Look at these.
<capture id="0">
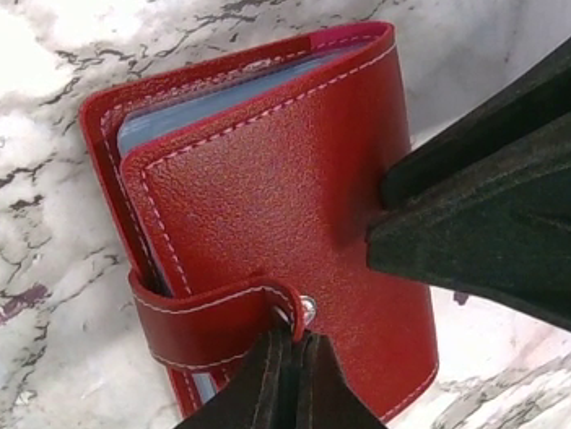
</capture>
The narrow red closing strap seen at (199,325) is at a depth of 136 millimeters.
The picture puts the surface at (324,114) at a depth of 141 millimeters.
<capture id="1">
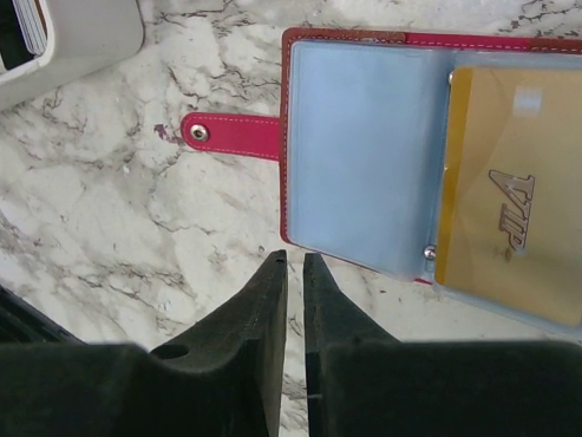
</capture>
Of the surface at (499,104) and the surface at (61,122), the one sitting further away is the surface at (61,122).
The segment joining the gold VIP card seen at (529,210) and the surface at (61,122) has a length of 304 millimeters.
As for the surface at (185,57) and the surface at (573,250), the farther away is the surface at (185,57).
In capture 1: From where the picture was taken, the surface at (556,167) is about 145 millimeters away.
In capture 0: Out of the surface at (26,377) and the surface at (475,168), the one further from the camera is the surface at (26,377).
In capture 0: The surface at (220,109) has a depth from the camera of 140 millimeters.
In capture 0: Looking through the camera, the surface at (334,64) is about 141 millimeters away.
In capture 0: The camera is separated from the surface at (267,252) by 143 millimeters.
